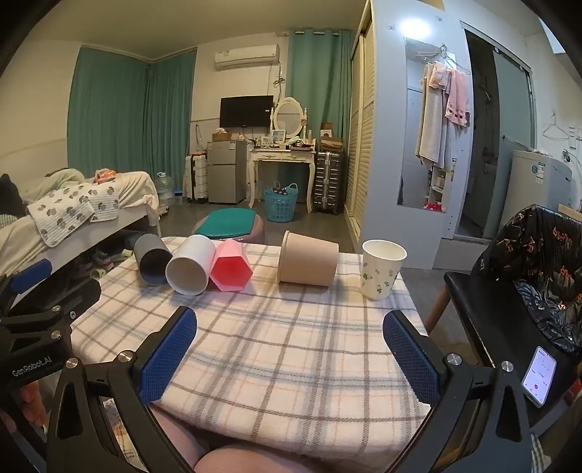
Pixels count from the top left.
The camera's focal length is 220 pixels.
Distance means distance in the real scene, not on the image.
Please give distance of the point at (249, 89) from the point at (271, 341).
3.13 m
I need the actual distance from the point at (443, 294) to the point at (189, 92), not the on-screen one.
3.72 m
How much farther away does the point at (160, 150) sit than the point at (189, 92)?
0.43 m
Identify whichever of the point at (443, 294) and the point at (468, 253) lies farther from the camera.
the point at (468, 253)
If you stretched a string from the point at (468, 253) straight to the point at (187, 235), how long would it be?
2.36 m
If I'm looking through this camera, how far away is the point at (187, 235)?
1.84 m
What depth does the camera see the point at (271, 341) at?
0.26 m
